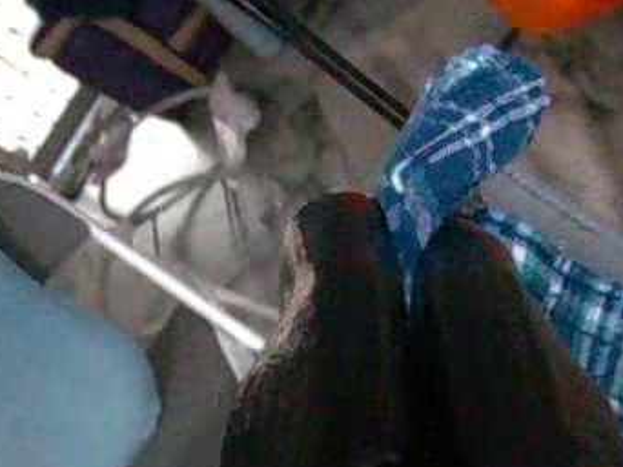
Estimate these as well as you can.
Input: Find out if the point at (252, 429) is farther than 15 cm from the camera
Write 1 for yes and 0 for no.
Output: 0
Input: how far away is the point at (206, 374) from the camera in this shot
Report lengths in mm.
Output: 823 mm
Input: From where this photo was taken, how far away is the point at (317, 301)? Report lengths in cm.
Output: 7.0 cm
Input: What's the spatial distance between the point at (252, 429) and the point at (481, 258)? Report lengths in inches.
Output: 1.2 in
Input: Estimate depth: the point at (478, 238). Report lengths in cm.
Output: 8.1 cm
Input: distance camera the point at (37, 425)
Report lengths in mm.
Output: 793 mm
